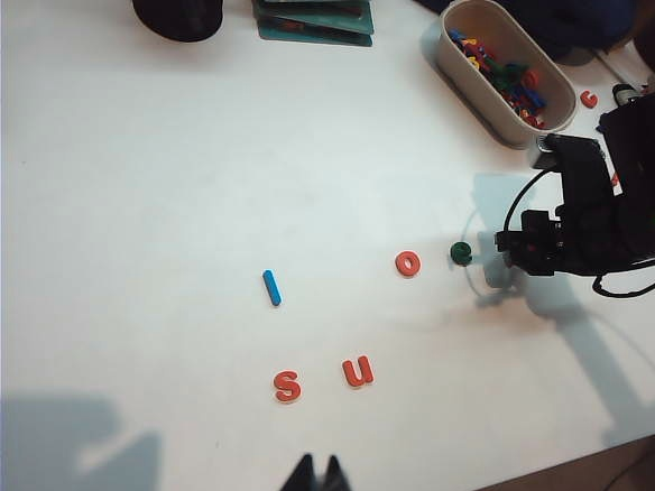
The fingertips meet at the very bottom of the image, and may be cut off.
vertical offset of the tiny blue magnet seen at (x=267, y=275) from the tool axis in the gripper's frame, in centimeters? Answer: Down: 13.7 centimeters
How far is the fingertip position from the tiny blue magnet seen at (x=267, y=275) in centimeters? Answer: About 35.4 centimeters
